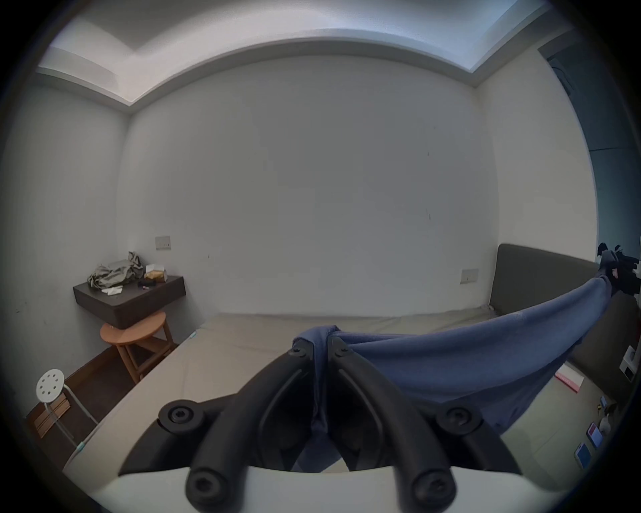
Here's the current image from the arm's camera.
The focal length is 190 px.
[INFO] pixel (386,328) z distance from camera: 97.2cm
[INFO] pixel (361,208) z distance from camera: 101.4cm
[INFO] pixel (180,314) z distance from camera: 116.6cm
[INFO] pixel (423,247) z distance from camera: 103.8cm
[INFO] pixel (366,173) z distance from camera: 98.2cm
